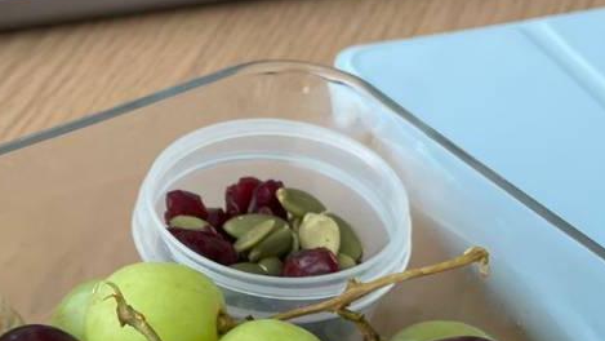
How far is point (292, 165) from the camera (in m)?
0.385
